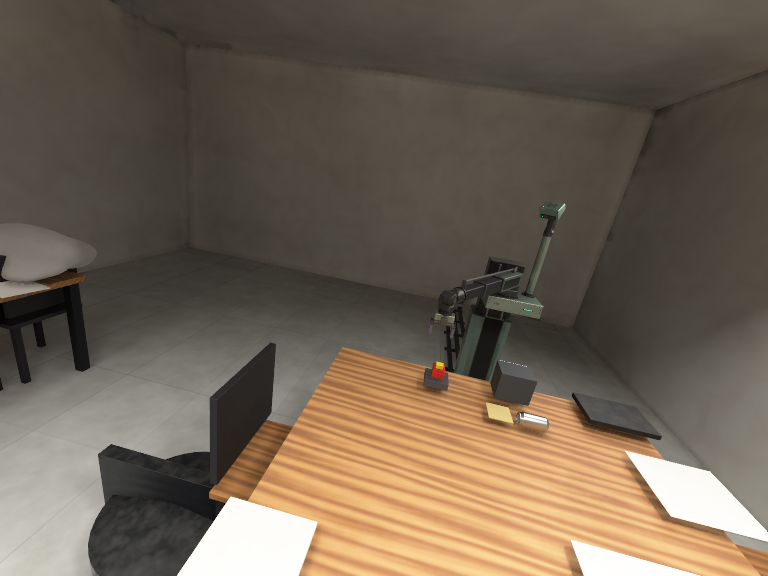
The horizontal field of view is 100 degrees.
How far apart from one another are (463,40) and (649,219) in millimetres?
2925

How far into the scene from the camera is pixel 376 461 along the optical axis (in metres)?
1.185

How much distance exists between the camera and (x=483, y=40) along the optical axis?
3.100 metres

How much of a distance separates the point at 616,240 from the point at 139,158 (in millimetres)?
6632

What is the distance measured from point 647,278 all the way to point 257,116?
565.3 centimetres

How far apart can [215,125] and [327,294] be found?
3.237 meters

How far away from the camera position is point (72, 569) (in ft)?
4.368

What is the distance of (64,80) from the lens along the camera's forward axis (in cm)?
344.9

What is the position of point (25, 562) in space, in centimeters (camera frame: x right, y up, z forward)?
(-146.7, -112.3, 132.8)

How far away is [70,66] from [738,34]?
604.5 cm

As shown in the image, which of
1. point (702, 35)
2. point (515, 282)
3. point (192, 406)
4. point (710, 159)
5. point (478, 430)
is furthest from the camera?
point (710, 159)

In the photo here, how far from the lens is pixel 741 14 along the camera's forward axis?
2.125 meters

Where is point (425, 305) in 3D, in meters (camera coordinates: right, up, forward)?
(0.635, -0.268, 4.964)

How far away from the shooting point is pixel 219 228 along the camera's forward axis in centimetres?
559.7

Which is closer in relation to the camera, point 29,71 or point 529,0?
point 529,0

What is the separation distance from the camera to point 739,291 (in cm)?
257.3

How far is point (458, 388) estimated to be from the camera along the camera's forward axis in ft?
5.614

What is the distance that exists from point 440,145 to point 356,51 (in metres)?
1.584

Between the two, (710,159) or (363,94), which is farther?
(363,94)

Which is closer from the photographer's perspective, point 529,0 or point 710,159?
point 529,0

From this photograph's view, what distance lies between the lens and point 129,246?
4.610 m

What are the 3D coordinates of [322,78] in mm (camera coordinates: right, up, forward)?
(-882, 3005, 4654)

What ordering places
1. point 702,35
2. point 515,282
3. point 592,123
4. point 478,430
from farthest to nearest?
point 592,123 > point 702,35 > point 515,282 > point 478,430
